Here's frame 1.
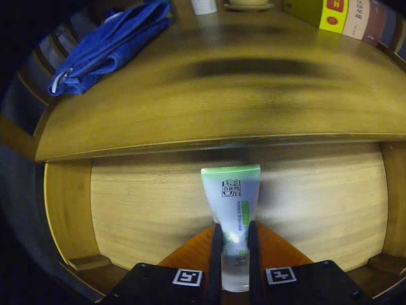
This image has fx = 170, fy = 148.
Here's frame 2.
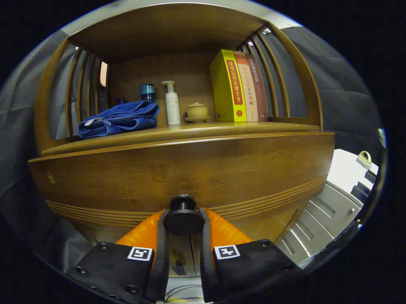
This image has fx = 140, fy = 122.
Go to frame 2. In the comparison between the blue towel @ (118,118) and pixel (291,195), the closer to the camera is pixel (291,195).
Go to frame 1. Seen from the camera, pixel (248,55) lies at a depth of 10.7 centimetres.
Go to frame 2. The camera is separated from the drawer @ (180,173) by 13.4 centimetres.
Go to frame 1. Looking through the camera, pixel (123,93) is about 12.4 centimetres away.
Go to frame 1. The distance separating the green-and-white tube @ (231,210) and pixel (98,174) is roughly 23.8 centimetres.
